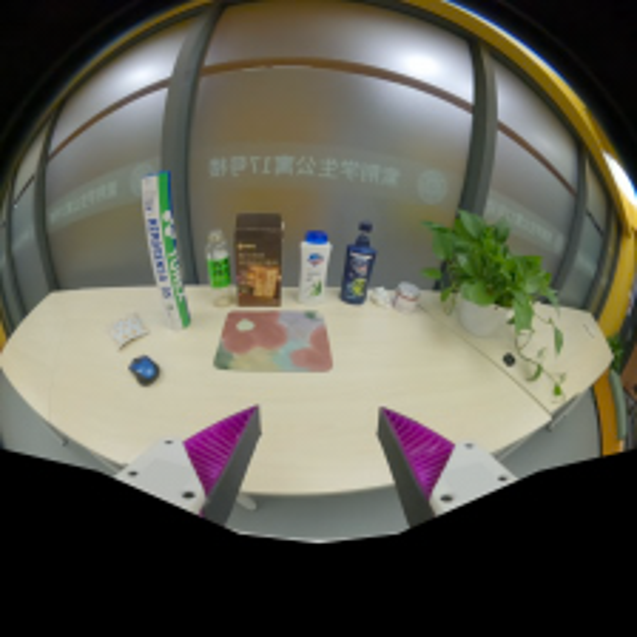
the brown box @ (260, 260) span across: 10.7 cm
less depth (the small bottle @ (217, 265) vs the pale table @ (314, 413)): The pale table
